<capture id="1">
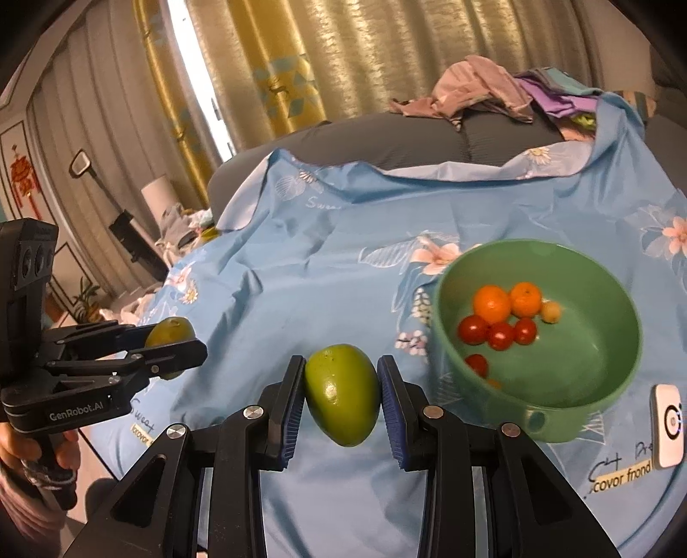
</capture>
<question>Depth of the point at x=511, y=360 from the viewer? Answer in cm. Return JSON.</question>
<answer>{"estimate_cm": 22.1}</answer>
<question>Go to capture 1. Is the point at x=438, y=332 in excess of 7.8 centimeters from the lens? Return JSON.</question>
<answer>{"estimate": true}</answer>
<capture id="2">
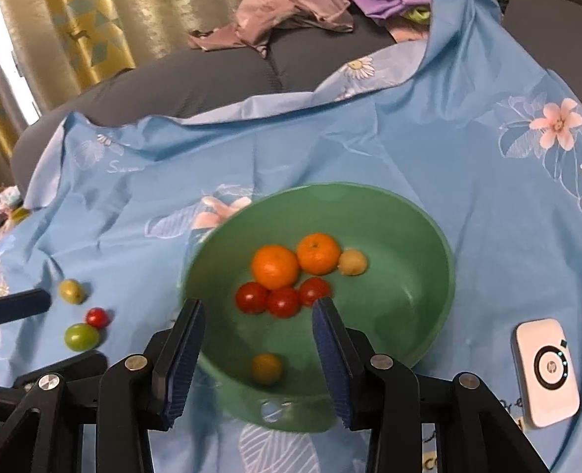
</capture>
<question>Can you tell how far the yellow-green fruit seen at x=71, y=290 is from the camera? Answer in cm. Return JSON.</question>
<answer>{"estimate_cm": 32.4}</answer>
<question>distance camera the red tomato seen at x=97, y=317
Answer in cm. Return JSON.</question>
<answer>{"estimate_cm": 29.7}</answer>
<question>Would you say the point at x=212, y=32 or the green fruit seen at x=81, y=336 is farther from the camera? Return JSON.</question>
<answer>{"estimate": "point at x=212, y=32"}</answer>
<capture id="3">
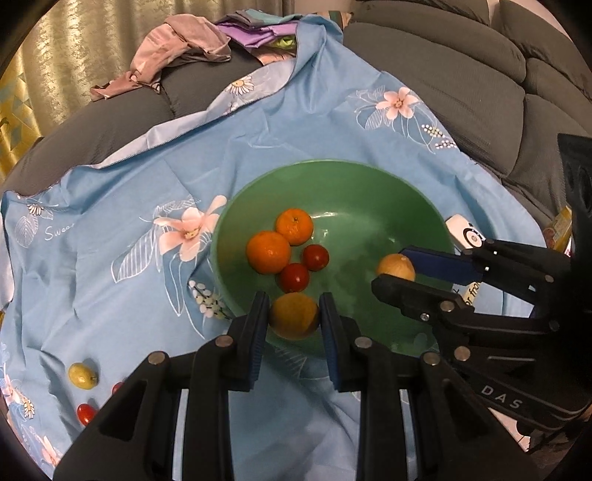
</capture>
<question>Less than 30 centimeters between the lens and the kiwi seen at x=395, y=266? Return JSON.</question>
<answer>{"estimate": true}</answer>
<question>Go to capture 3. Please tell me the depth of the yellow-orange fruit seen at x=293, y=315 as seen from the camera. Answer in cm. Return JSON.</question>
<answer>{"estimate_cm": 10.6}</answer>
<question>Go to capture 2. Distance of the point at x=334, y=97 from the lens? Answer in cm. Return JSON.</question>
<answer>{"estimate_cm": 54.7}</answer>
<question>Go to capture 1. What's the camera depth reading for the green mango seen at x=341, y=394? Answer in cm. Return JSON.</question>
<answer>{"estimate_cm": 9.7}</answer>
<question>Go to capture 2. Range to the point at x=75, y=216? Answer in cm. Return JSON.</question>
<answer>{"estimate_cm": 49.7}</answer>
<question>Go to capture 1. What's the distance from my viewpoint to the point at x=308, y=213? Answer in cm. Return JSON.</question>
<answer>{"estimate_cm": 62.7}</answer>
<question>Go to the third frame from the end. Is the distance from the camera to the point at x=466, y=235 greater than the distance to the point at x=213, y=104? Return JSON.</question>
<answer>{"estimate": false}</answer>
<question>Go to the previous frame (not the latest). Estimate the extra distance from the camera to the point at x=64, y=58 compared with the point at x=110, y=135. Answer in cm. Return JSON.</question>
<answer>{"estimate_cm": 24.1}</answer>
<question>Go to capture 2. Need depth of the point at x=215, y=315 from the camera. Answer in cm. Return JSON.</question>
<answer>{"estimate_cm": 25.8}</answer>
